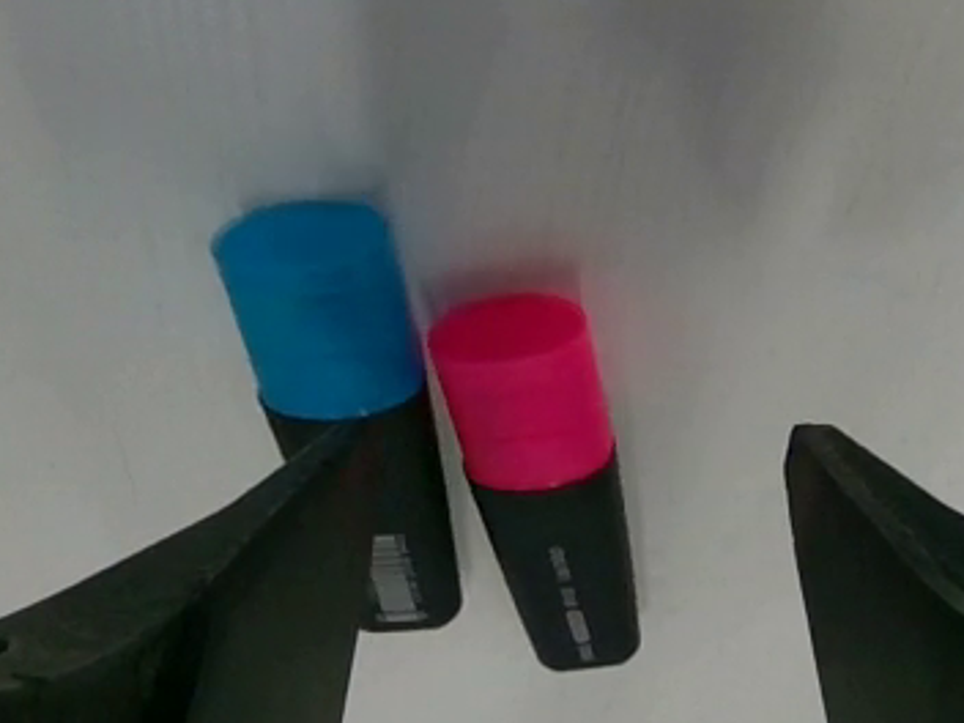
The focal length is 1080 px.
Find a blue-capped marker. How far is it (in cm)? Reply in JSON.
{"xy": [310, 269], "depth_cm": 15.4}
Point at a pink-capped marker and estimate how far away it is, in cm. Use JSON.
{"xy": [516, 365], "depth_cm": 16.7}
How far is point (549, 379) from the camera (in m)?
0.170
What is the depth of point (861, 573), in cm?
11.0
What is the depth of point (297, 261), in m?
0.155
